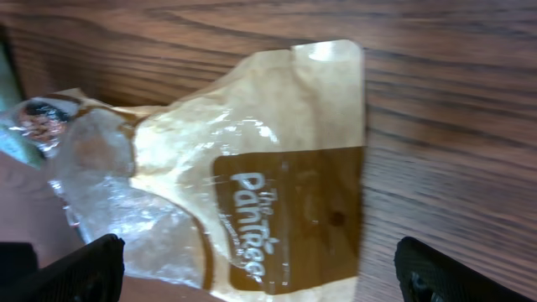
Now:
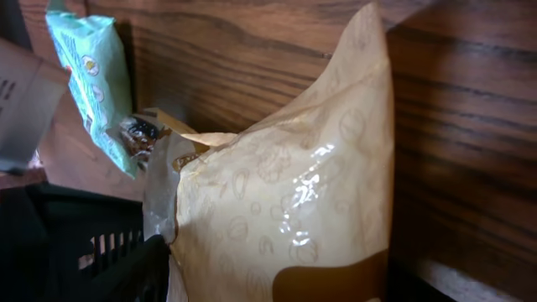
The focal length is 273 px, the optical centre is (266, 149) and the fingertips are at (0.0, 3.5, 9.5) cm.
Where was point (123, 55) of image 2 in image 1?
[4, 55]
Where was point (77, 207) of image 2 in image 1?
out of view
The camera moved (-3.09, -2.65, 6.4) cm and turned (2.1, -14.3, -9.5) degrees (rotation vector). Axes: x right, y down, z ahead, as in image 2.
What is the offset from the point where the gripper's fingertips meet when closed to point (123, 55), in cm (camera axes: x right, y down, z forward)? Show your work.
Same point in image 1: (4, 55)
Lens distortion: small
Without the rotation = (4, 55) rotated by (-2.1, 14.3, 9.5) degrees = (127, 51)
Disparity in x = 127 - 123 = 4 px, too small to triangulate
Depth by eye ~ 18.0 cm
Right of the camera = (x - centre x) * depth / focal length = (123 - 266) * 18.0 / 273 = -9.4 cm
Down from the camera = (y - centre y) * depth / focal length = (55 - 149) * 18.0 / 273 = -6.2 cm
From the fingertips = (right, down, depth) - fingertips = (-9.4, -6.2, 18.0) - (0.0, 3.5, 9.5) = (-9.4, -9.7, 8.5) cm
Between the fingers? no
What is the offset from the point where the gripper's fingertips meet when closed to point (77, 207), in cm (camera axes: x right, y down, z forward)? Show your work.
Same point in image 1: out of view, so can't triangulate
Depth by eye ~ 12.3 cm
Right of the camera = (x - centre x) * depth / focal length = (77 - 266) * 12.3 / 273 = -8.5 cm
Down from the camera = (y - centre y) * depth / focal length = (207 - 149) * 12.3 / 273 = 2.6 cm
From the fingertips = (right, down, depth) - fingertips = (-8.5, 2.6, 12.3) - (0.0, 3.5, 9.5) = (-8.5, -0.9, 2.8) cm
Between the fingers? no
